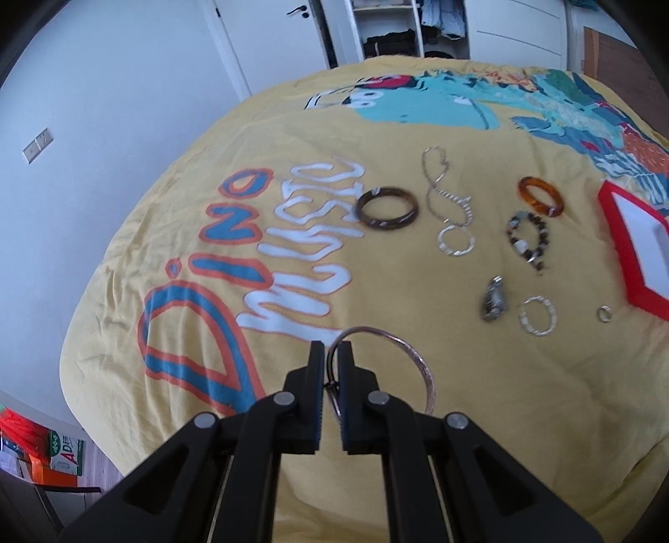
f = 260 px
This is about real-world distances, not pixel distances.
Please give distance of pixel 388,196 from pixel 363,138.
17.2 cm
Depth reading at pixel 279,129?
49.5 cm
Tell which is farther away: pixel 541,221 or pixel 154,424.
pixel 541,221
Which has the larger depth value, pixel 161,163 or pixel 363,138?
pixel 161,163
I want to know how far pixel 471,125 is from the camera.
37.3 cm
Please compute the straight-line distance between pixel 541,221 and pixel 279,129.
53.1 cm
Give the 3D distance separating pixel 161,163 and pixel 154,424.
163.1 cm
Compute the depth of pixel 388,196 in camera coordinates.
30.2 cm
